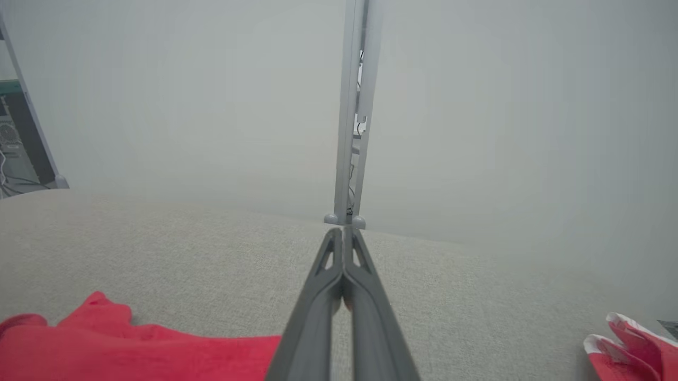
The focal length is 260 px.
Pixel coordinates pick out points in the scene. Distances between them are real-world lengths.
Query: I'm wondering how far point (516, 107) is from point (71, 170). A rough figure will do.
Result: ~1305 mm.
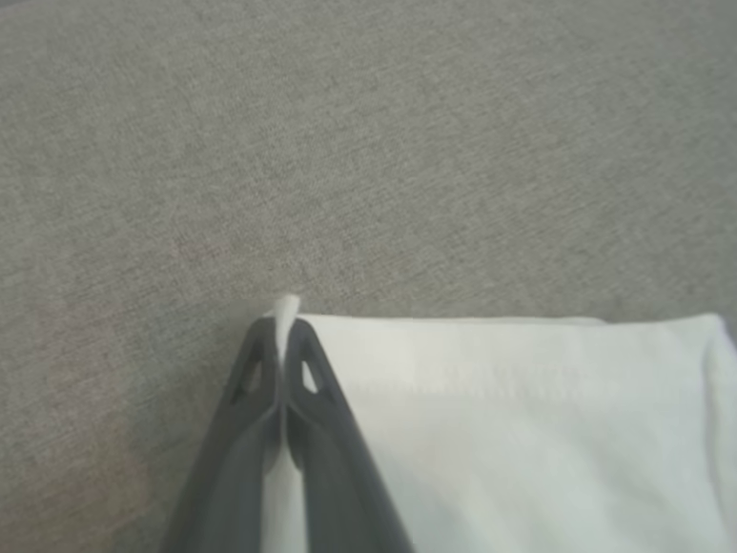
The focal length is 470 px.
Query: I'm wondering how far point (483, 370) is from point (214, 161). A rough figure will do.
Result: ~90 mm.
